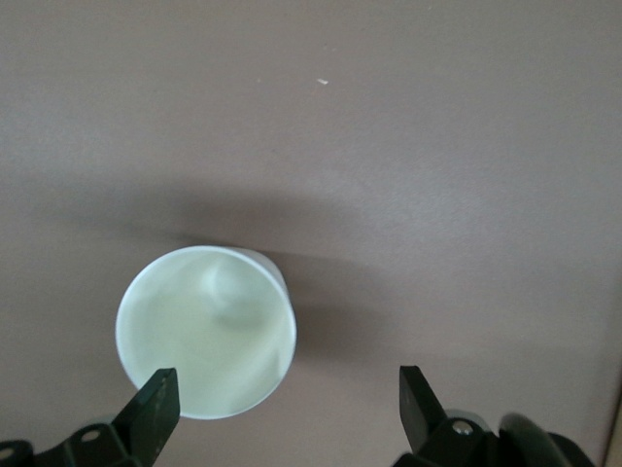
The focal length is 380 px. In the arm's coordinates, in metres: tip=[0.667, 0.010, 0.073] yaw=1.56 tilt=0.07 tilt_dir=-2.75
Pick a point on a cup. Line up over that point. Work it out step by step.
Cup: pixel (206, 311)
Going straight down, the gripper lands at: (288, 372)
Error right in the picture ≈ -0.060 m
Error up in the picture ≈ 0.006 m
Picture right, in the arm's axes = (cos(yaw), sin(yaw)) = (cos(1.56), sin(1.56)) = (0.011, 1.000)
Picture up, in the arm's axes = (-sin(yaw), cos(yaw)) = (-1.000, 0.011)
Move = error right × picture right + error up × picture up = -0.060 × (0.011, 1.000) + 0.006 × (-1.000, 0.011) = (-0.007, -0.060) m
Goal = tip + move = (0.667, 0.010) + (-0.007, -0.060) = (0.660, -0.050) m
Length of the move = √((-0.007)² + (-0.060)²) = 0.060 m
Already lined up (within 0.02 m)? 0.060 ≥ 0.02, so no
